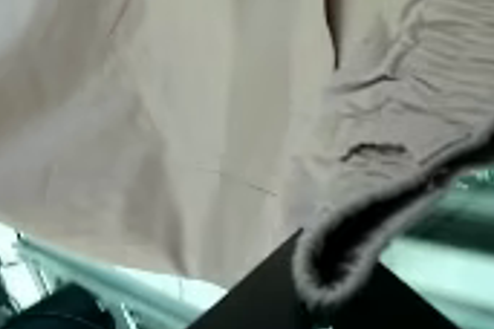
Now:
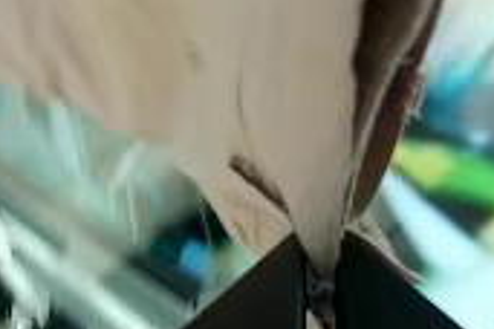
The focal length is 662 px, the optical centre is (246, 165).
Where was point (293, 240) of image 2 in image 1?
on the gripper
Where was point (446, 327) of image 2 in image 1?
on the gripper
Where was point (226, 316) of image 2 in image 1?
on the gripper
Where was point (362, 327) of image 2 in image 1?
on the gripper
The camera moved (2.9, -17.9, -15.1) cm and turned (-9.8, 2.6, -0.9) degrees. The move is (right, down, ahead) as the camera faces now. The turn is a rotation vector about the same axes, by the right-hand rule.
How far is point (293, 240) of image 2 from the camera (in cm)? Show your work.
In image 1: it moves with the camera, so can't triangulate
Depth by eye ~ 15.4 cm
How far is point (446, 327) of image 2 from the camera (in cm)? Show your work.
In image 1: it moves with the camera, so can't triangulate
Depth by eye ~ 11.2 cm
